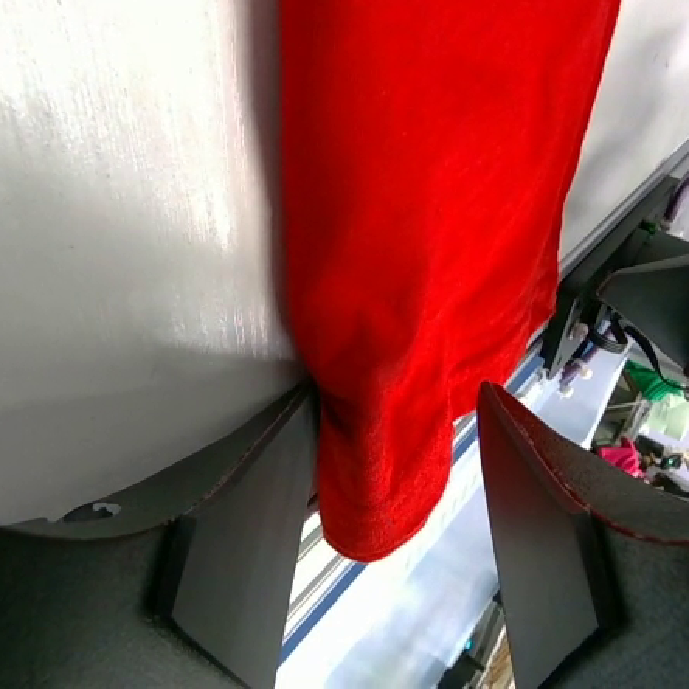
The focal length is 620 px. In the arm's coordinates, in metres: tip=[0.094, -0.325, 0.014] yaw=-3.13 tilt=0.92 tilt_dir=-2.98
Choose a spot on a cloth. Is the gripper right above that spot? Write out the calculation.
Cloth: at (444, 64)
Where the gripper would land: (367, 389)
Error right in the picture ~ 0.032 m
Error up in the picture ~ 0.067 m
Picture right, in the arm's axes = (cos(yaw), sin(yaw)) = (cos(-3.13), sin(-3.13)) = (-1.000, -0.012)
Picture up, in the arm's axes = (-sin(yaw), cos(yaw)) = (0.012, -1.000)
Move = error right * picture right + error up * picture up = 0.032 * (-1.000, -0.012) + 0.067 * (0.012, -1.000) = (-0.031, -0.067) m
Goal = tip + move = (0.094, -0.325) + (-0.031, -0.067) = (0.063, -0.392) m
Distance to move = sqrt((-0.031)**2 + (-0.067)**2) = 0.074 m
Lined up (within 0.02 m)? 0.074 >= 0.02, so no
